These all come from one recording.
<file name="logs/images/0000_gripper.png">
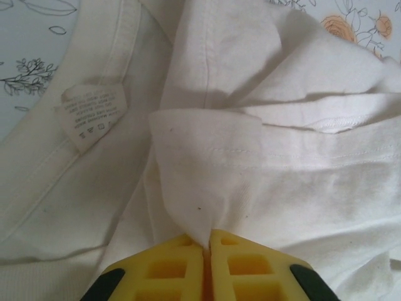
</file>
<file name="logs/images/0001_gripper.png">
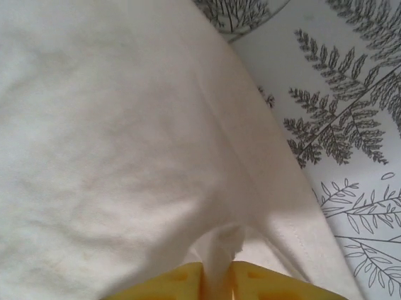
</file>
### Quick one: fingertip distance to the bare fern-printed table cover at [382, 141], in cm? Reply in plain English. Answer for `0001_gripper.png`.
approx 8.1 cm

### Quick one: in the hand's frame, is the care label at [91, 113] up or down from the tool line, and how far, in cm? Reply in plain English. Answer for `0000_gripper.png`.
Offset is 3.8 cm up.

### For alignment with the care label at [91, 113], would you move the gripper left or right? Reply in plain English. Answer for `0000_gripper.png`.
Left, no doubt.

